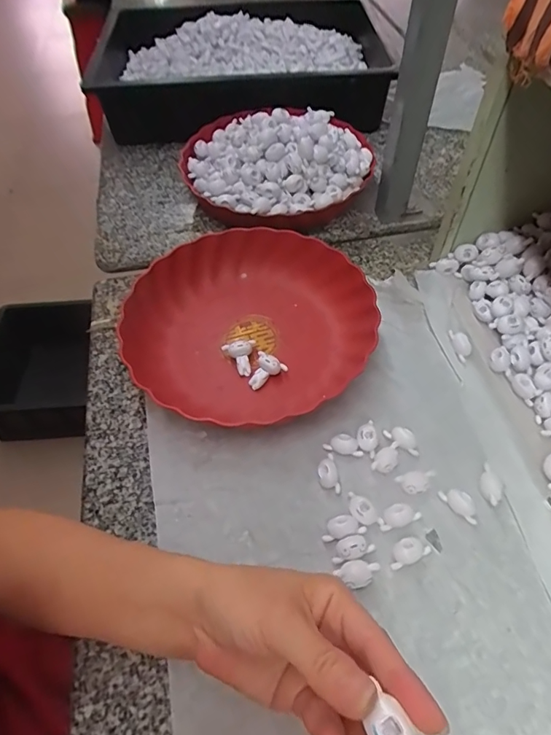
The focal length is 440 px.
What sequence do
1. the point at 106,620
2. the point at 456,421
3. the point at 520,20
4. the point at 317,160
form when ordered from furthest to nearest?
the point at 317,160, the point at 456,421, the point at 520,20, the point at 106,620

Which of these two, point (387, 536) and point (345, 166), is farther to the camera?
point (345, 166)

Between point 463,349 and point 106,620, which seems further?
point 463,349

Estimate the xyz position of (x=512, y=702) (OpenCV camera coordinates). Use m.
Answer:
(0.155, 0.220, 0.292)

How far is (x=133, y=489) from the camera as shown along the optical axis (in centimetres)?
38.1

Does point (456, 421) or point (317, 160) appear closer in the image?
point (456, 421)

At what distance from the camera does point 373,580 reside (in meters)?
0.330

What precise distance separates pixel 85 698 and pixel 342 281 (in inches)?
16.20

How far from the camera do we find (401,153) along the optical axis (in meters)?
0.497

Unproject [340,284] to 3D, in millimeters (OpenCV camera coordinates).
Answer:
(69, -89, 478)

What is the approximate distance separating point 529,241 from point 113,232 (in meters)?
0.489

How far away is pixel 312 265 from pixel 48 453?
1164 mm

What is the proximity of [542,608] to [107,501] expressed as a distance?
346mm

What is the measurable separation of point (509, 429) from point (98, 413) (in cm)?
38.0

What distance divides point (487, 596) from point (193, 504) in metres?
0.235

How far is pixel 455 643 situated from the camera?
1.018 feet

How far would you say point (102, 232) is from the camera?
1.901 ft

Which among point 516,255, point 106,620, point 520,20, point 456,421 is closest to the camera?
point 106,620

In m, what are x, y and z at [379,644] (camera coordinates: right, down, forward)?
(0.049, 0.130, 0.208)

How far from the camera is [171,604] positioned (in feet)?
0.826

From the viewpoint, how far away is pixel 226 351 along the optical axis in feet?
1.487

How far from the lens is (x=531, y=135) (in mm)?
396

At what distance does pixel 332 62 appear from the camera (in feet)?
2.459
